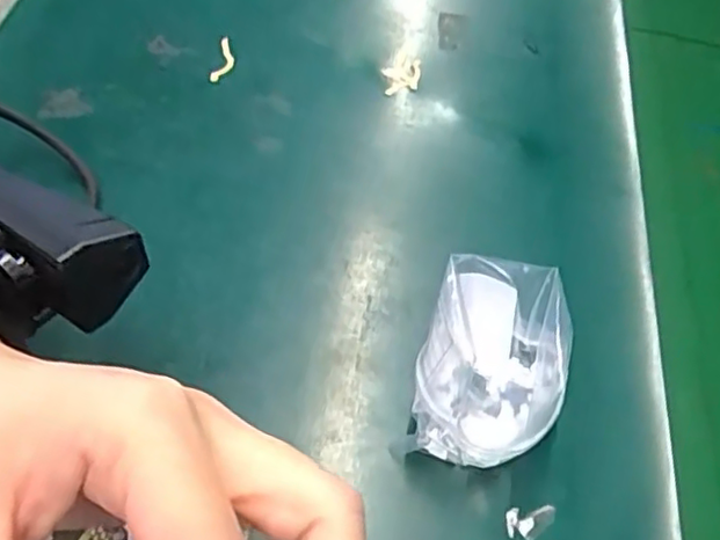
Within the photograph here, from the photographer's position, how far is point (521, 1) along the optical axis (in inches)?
18.21

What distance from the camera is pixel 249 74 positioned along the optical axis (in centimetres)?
41.1

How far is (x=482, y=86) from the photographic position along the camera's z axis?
0.413m

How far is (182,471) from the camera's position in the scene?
0.492 feet

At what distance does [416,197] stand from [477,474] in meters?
0.150

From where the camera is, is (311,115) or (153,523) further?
(311,115)

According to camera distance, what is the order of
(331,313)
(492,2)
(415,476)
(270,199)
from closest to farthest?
(415,476) < (331,313) < (270,199) < (492,2)

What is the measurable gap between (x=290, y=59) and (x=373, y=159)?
8.7cm

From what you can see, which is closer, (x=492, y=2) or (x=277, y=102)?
(x=277, y=102)

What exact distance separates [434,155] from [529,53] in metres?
0.101

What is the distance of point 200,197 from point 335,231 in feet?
0.223

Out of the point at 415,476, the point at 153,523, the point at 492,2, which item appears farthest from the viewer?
the point at 492,2

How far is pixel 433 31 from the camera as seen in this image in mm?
446

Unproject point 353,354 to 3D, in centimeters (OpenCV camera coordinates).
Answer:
(-0.3, 3.6, 30.6)

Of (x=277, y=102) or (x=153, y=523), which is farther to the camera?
(x=277, y=102)

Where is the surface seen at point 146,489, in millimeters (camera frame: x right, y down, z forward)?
(-44, 45, 147)

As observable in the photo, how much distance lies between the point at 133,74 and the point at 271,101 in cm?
7.6

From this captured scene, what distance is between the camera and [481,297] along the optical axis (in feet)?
0.926

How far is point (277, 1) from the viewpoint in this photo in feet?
1.492

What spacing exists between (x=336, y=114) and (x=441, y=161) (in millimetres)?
64

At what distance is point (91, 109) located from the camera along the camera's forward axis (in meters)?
0.388

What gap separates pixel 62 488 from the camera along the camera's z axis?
6.05 inches

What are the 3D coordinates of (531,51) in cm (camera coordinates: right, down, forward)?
(10.2, -12.9, 42.9)
